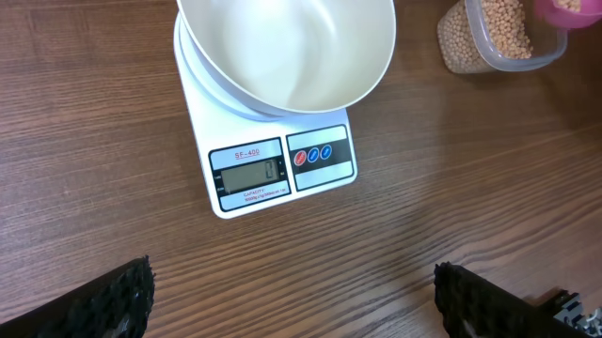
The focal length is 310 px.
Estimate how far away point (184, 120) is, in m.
0.277
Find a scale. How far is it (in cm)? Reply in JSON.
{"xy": [277, 159], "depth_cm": 28.6}
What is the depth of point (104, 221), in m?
0.246
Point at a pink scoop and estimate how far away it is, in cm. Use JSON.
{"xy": [562, 18], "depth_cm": 31.7}
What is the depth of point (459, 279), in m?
0.087
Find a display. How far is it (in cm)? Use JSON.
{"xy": [256, 174], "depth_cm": 27.8}
